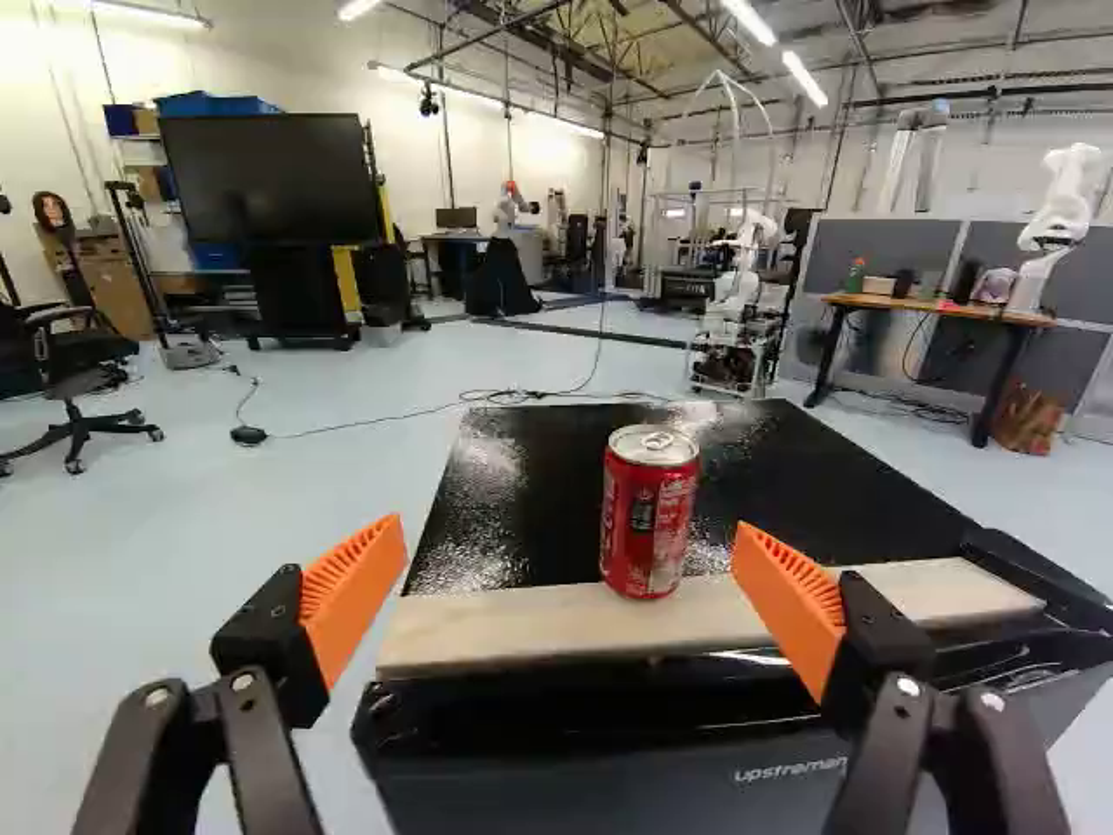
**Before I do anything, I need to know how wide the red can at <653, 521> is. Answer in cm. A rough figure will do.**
5 centimetres

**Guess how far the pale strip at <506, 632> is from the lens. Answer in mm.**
250 millimetres

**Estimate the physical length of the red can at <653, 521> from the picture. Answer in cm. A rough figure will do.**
11 centimetres

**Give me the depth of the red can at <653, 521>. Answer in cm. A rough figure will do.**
24 centimetres

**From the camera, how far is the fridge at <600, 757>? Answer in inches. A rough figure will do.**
9 inches

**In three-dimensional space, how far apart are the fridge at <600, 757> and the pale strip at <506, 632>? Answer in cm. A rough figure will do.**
8 centimetres

